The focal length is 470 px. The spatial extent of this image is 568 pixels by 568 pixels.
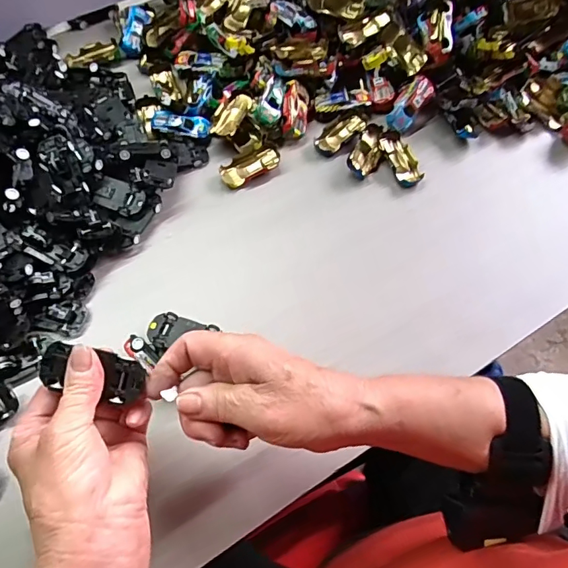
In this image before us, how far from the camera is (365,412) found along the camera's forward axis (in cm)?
27.2

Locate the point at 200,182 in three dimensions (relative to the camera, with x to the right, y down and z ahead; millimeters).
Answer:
(-86, -105, 485)

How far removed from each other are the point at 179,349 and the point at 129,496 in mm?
87

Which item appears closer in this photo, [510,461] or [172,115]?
[510,461]

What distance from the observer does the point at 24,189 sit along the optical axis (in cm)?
41.4

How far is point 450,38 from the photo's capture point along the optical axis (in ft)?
1.645

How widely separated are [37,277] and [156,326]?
11.1 cm

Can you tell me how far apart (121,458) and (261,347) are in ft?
0.361

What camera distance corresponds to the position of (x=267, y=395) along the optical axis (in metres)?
0.268

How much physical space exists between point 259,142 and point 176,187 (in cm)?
9.9

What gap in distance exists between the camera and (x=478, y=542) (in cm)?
30.4

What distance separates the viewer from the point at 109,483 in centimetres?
26.2

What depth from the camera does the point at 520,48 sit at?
53.4 centimetres

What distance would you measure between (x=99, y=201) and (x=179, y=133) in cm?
11.6

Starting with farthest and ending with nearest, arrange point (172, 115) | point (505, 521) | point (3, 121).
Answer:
point (172, 115), point (3, 121), point (505, 521)

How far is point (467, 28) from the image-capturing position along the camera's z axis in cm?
50.9

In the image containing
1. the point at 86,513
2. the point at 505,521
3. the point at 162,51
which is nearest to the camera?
the point at 86,513

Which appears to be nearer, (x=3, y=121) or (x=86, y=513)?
(x=86, y=513)

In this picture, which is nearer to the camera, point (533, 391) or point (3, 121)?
point (533, 391)

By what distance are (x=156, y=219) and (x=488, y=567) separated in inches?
15.14

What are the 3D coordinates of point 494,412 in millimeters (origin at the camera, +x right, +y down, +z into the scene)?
(127, 77, 282)

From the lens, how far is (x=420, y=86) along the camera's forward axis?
50.7 cm

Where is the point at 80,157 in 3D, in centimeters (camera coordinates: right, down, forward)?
(-18.5, -11.5, 42.8)
